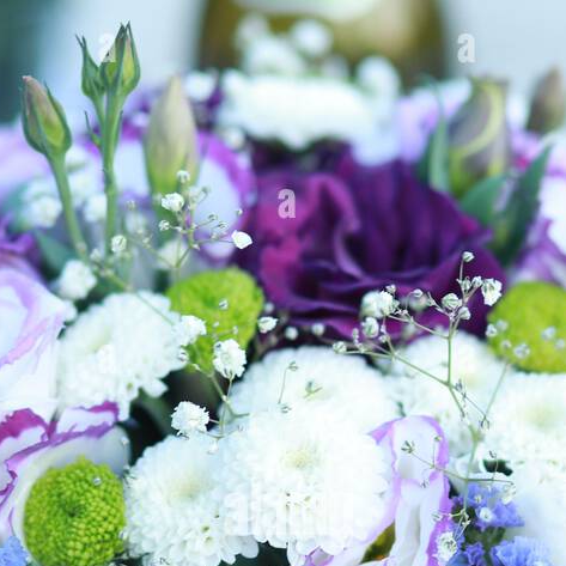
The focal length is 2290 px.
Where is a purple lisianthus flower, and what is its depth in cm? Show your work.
Position in the image: (357, 242)
Endpoints: (242, 229), (491, 254)
Apparent size = √((491 - 242)² + (254 - 229)²) = 250 px
True size ≈ 6.2 cm
Distance = focal length · true size / apparent size = 2290 · 6.2 / 250 = 56.8 cm
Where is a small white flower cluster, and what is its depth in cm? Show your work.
Position in the image: (266, 467)
Endpoints: (128, 545), (390, 396)
Apparent size = √((390 - 128)² + (545 - 396)²) = 301 px
True size ≈ 6.6 cm
Distance = focal length · true size / apparent size = 2290 · 6.6 / 301 = 50.2 cm
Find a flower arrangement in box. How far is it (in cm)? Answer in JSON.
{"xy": [305, 414], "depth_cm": 50.6}
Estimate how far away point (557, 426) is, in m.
0.526
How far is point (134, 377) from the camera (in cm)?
52.4
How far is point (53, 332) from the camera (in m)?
0.520
